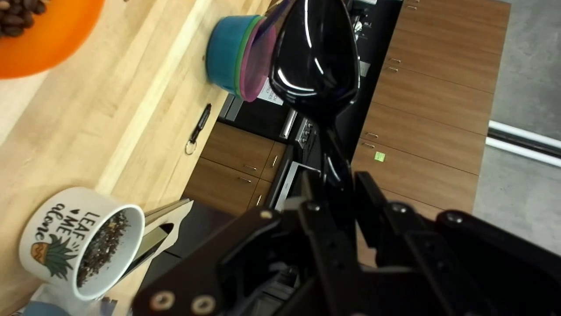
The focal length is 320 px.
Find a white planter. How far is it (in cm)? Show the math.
Position in the image: (65, 219)
Endpoints: (35, 211), (127, 269)
Span in the image = √((127 − 35)² + (269 − 211)²) = 109 px
True span ≈ 9.0 cm
Distance = focal length × true span / span in the image = 320 × 9.0 / 109 = 26.4 cm
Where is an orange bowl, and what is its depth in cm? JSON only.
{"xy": [69, 44], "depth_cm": 17.9}
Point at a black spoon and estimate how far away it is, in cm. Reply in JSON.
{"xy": [313, 52], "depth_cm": 16.6}
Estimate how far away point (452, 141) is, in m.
2.170
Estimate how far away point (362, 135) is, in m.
2.270
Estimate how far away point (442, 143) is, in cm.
217.3
